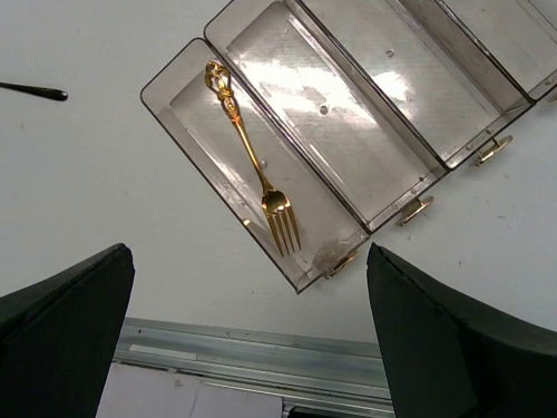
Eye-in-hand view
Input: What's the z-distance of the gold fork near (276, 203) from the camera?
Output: about 0.424 metres
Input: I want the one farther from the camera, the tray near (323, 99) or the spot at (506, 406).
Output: the tray near (323, 99)
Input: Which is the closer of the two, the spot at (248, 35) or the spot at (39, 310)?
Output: the spot at (39, 310)
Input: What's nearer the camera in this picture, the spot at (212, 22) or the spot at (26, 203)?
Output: the spot at (212, 22)
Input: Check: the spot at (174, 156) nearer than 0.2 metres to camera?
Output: no
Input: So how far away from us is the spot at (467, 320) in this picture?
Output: about 0.086 metres
